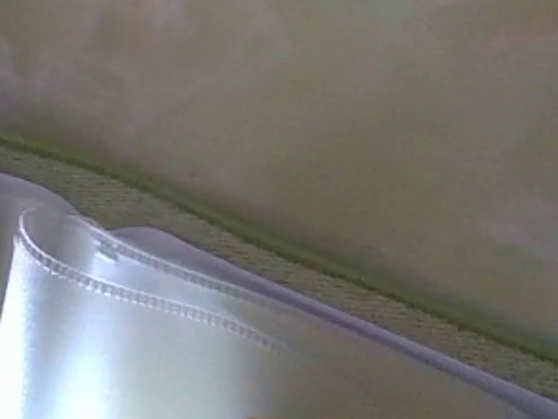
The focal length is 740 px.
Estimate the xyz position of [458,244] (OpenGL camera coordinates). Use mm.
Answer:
(21, -4, -90)

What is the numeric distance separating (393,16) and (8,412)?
8.2cm

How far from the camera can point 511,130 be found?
0.085 metres

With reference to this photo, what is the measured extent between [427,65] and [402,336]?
0.107 feet

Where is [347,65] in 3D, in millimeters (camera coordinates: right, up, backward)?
(8, 18, -90)

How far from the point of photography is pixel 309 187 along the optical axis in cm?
9.6

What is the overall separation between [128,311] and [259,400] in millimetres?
22

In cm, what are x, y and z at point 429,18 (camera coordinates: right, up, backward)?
(1.7, 2.2, -8.5)

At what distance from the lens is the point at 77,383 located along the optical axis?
0.109 metres

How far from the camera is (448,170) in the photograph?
8.8 centimetres

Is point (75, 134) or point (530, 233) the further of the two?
point (75, 134)

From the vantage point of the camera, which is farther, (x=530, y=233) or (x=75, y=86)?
(x=75, y=86)

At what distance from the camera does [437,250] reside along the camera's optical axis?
91mm

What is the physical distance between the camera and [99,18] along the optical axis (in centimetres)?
10.3

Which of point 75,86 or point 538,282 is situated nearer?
point 538,282

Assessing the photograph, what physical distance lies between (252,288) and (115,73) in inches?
1.43

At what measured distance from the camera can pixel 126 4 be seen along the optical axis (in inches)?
3.98

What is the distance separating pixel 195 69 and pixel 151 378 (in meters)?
0.043

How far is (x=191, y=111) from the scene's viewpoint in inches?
3.96

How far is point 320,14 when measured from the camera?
3.55 inches

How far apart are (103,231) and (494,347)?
0.053 metres
